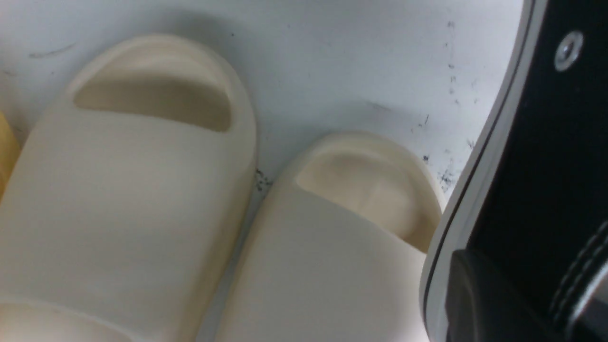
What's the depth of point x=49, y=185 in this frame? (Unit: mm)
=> 181 mm.
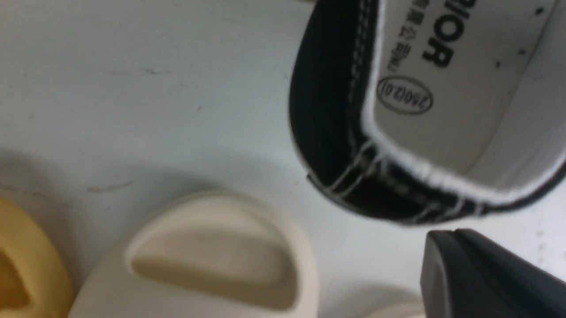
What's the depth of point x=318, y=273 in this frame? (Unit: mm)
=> 202 mm.
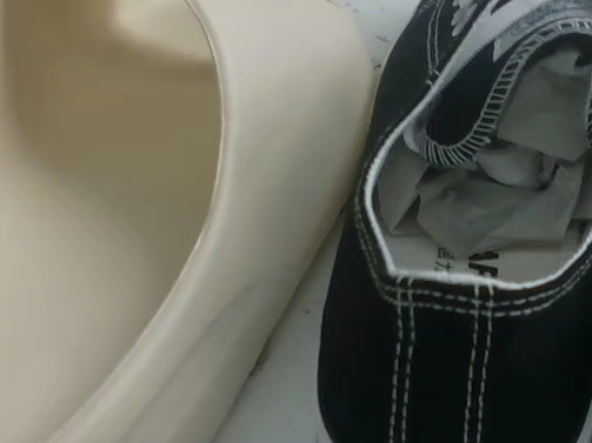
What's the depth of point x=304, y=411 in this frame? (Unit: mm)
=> 280 mm.
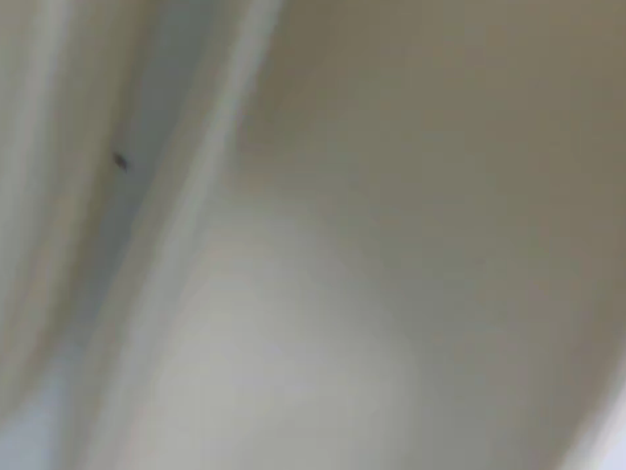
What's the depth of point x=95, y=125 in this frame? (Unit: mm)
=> 217 mm.
